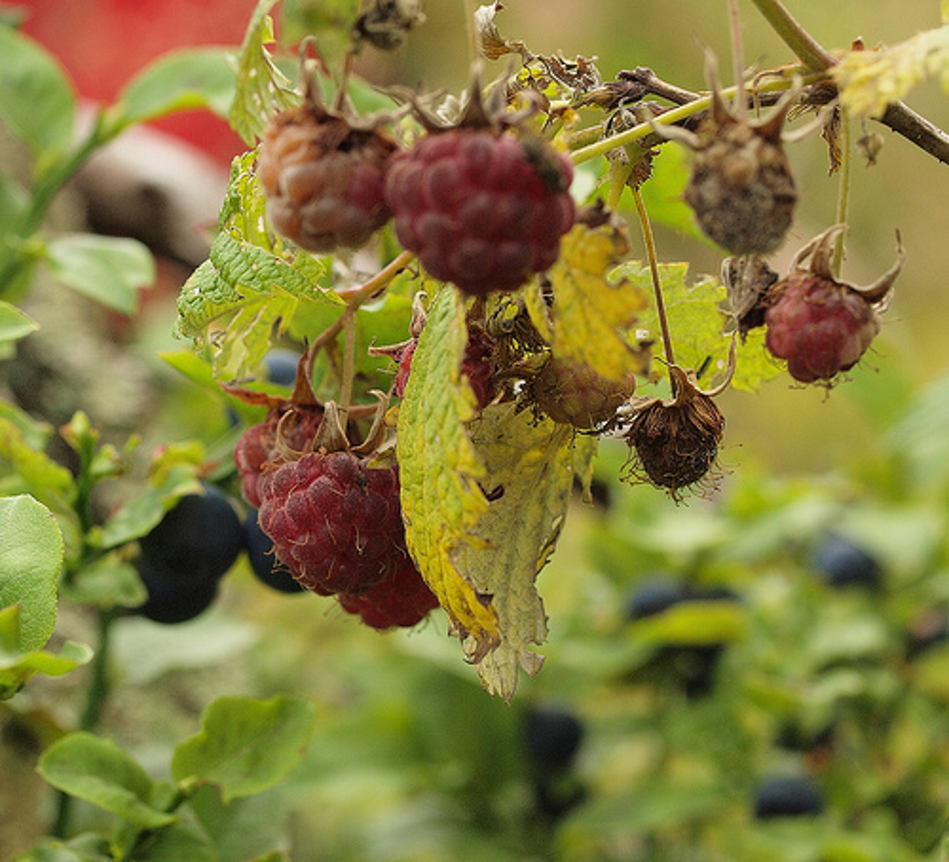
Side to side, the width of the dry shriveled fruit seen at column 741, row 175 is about 0.8 cm.
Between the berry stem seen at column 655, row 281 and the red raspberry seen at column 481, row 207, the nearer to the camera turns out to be the red raspberry.
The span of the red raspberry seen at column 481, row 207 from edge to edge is 1.4 cm.
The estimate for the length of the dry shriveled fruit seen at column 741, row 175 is 1.5 cm.
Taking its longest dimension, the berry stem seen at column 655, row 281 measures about 1.9 cm.
